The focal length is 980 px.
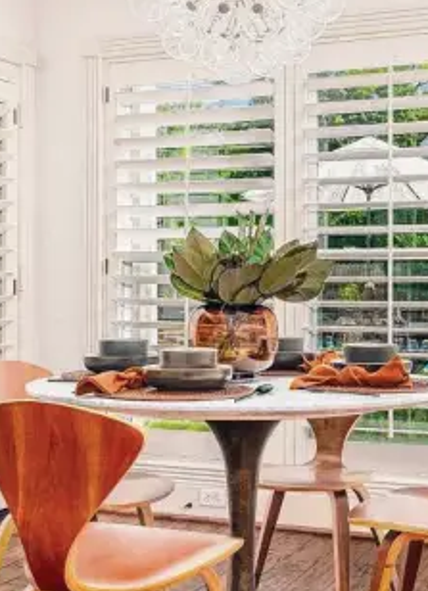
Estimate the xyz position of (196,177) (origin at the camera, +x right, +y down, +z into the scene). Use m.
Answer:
(-0.08, -0.54, 4.48)

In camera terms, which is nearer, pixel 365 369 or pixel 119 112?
pixel 365 369

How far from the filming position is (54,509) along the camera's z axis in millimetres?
1870

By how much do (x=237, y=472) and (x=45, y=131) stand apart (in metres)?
2.73

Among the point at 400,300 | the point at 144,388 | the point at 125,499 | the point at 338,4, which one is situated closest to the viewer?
the point at 144,388

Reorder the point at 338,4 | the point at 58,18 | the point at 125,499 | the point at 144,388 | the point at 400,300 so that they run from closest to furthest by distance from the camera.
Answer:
the point at 144,388, the point at 125,499, the point at 338,4, the point at 400,300, the point at 58,18

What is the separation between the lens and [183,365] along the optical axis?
2298mm

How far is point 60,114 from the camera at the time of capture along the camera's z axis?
15.7 ft

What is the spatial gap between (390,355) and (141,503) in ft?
2.67

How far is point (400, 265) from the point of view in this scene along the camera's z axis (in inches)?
159

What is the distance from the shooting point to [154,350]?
10.4ft

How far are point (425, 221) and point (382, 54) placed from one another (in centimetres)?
74

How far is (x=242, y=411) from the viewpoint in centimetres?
200

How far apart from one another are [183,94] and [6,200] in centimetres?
94

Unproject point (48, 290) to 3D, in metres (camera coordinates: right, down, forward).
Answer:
(-0.80, -0.02, 4.78)

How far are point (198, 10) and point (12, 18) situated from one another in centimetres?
192

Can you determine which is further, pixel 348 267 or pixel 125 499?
pixel 348 267

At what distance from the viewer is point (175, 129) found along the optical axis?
4.57m

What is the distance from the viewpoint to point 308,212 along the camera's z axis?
4229mm

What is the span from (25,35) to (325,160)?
5.35 feet

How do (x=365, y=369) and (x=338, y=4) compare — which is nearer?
(x=365, y=369)

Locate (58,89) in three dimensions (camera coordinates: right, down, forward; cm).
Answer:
(-75, -100, 478)

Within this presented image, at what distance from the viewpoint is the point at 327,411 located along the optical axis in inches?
79.8
